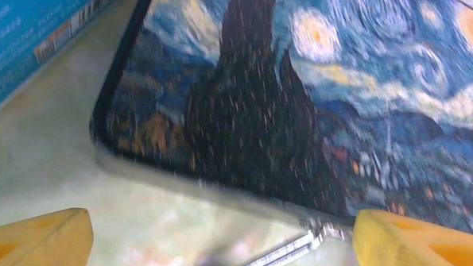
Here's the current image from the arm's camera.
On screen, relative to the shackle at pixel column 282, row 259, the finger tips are higher.
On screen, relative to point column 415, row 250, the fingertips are higher.
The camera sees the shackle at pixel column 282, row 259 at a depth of 21 centimeters.
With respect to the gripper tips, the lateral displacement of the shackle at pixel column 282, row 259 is 4 centimeters right.
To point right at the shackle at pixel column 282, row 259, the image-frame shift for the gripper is down.
